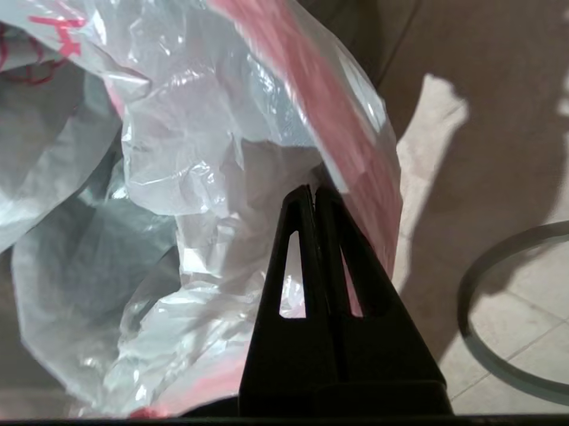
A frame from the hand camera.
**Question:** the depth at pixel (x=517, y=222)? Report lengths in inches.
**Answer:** 15.2in.

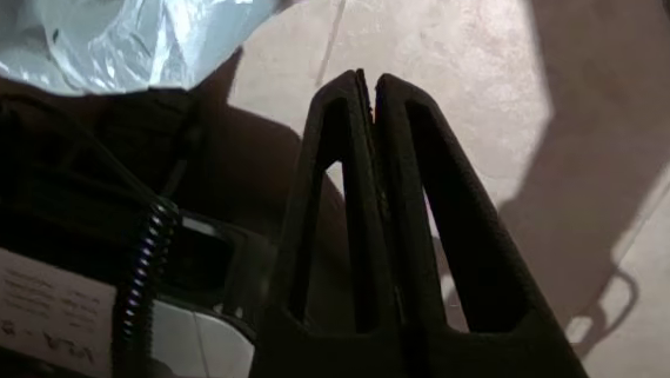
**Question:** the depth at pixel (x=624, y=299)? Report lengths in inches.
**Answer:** 28.3in.

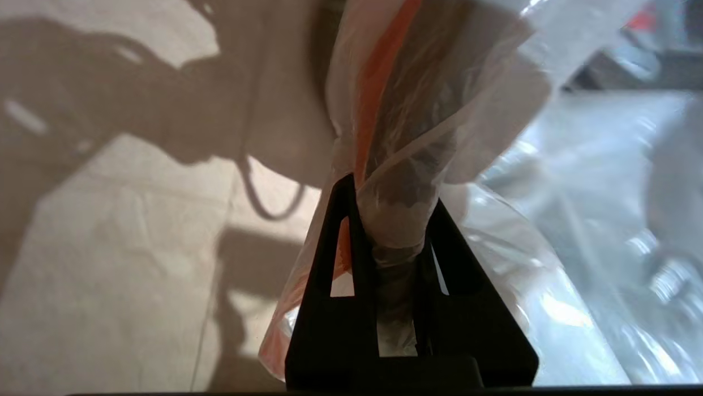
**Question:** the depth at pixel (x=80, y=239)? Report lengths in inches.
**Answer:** 15.9in.

